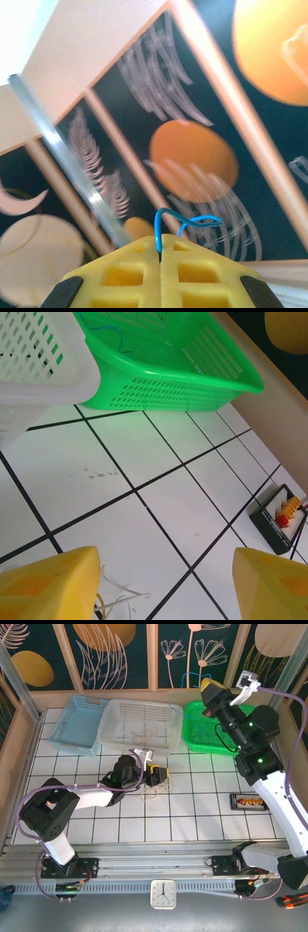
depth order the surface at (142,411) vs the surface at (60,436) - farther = The surface at (142,411)
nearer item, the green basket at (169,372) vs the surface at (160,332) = The green basket at (169,372)
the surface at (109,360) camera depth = 217 millimeters
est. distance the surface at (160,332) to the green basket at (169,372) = 328 millimeters
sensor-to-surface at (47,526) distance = 203 millimeters
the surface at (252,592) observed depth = 78 millimeters
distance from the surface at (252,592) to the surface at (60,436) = 230 millimeters
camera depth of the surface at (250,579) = 79 millimeters
